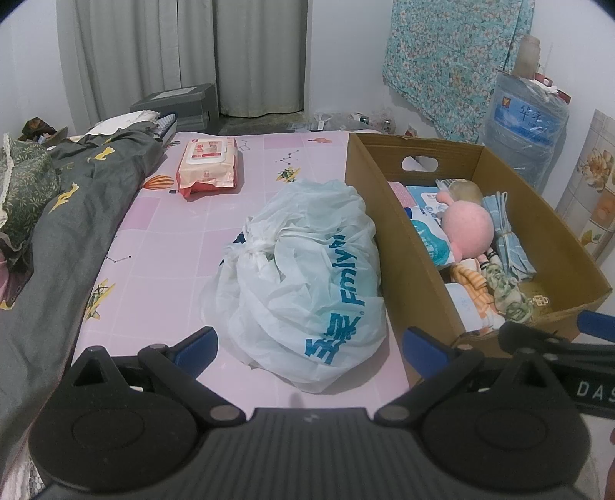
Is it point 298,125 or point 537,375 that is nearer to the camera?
point 537,375

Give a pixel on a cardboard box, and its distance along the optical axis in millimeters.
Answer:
(400, 246), 286 millimeters

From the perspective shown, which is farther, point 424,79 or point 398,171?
point 424,79

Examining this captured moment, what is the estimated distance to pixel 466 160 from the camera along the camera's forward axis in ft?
1.60

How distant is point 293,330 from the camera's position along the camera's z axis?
22.8cm

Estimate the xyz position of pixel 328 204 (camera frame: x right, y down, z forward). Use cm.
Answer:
(1.8, -6.1, 29.4)

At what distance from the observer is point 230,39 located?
1.72 m

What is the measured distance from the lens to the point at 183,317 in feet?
1.03

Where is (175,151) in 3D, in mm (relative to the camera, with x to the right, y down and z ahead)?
(-333, -275, 612)

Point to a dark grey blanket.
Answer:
(58, 231)

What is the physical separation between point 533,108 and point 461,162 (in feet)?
1.37

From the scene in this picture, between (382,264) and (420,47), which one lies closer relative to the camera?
(382,264)

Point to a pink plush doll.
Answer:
(467,229)

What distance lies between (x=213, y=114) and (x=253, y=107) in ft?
1.52

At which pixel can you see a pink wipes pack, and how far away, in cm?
[208,165], 48.7 cm

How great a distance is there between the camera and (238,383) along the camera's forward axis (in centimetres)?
27.3

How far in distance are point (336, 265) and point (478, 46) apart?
1.36 m

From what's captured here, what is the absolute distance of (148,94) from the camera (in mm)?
1872

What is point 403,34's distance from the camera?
1357mm

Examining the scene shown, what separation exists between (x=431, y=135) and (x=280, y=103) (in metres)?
1.37

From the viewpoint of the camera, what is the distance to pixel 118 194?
433 mm
